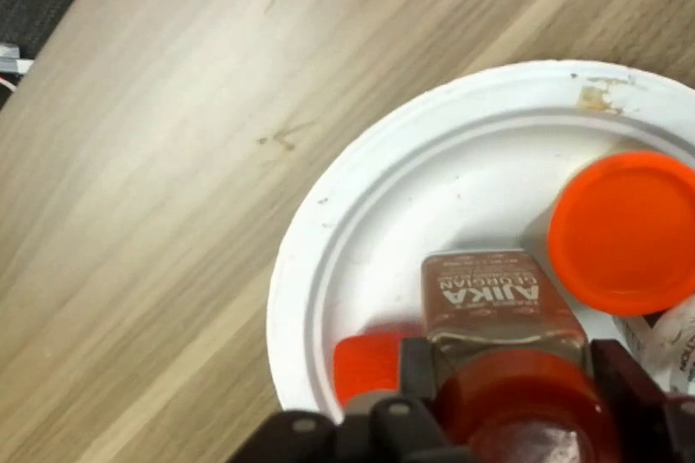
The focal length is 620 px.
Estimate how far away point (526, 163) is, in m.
0.235
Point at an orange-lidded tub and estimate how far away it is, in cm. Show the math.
Location: (636, 233)
Edge pixels: (618, 315), (653, 152)
Span in the image = √((653 - 618)² + (315 - 152)²) = 167 px
Real span ≈ 5.0 cm
Distance = focal length × real span / span in the image = 620 × 5.0 / 167 = 18.6 cm
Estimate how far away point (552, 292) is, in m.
0.182
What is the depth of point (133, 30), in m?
0.234
